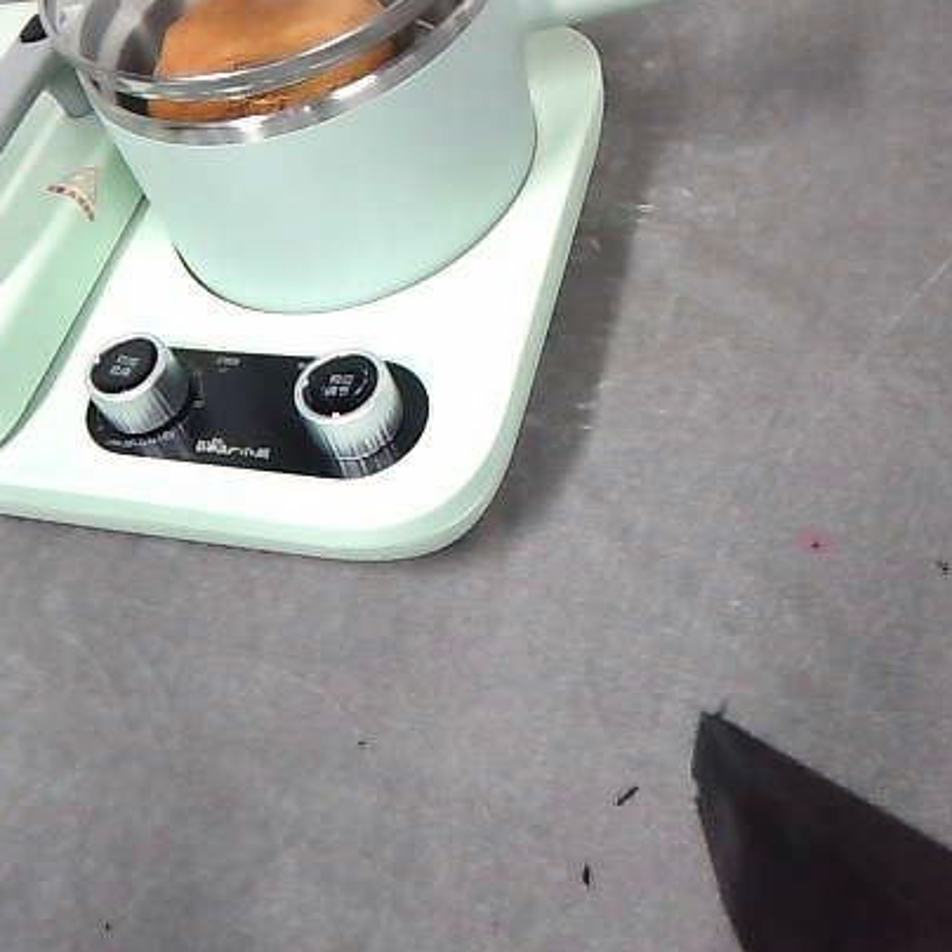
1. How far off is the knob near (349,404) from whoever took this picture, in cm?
It's about 34.7cm away.
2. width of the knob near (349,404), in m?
Close to 0.032m.
